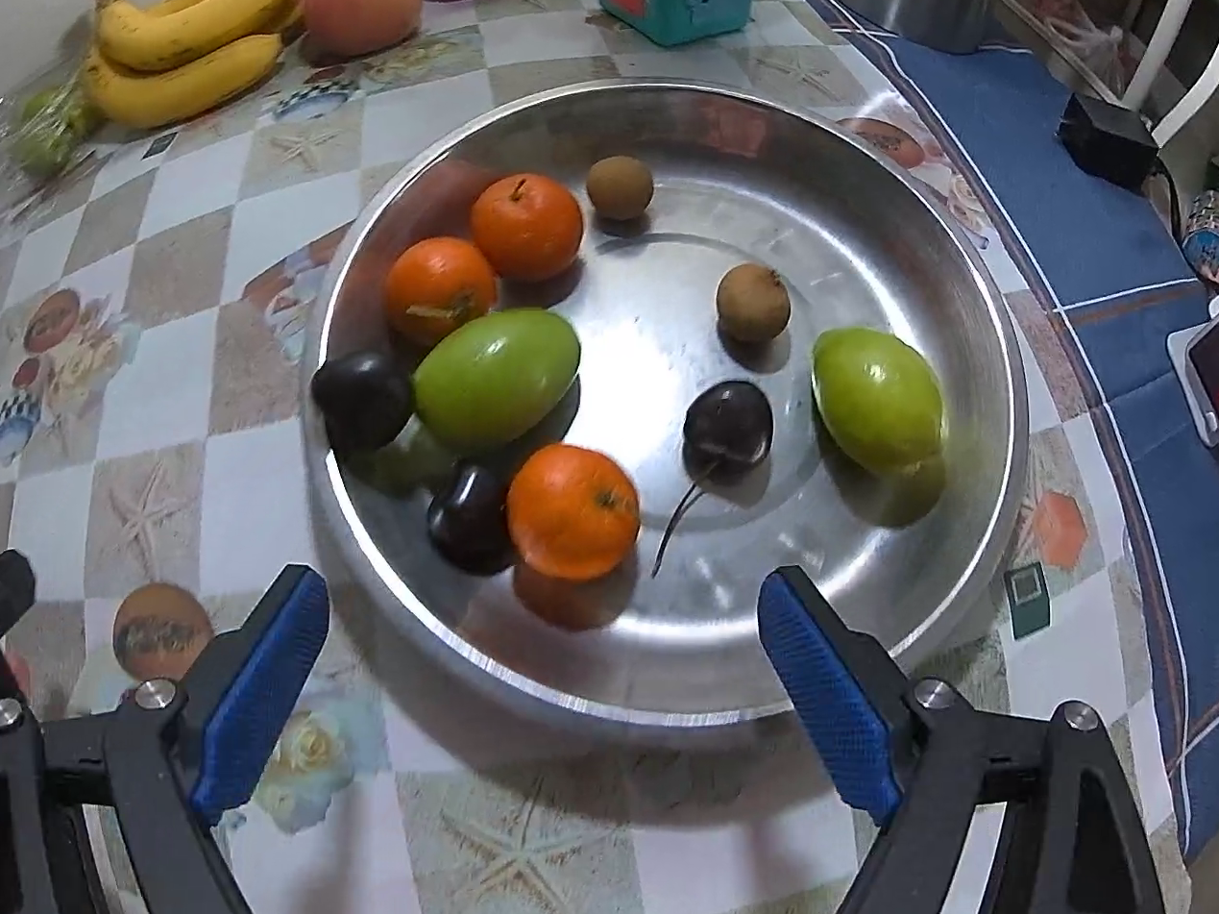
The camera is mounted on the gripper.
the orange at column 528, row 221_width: 3.7 centimetres
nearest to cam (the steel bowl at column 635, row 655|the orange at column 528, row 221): the steel bowl
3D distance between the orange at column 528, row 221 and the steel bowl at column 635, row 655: 14.0 centimetres
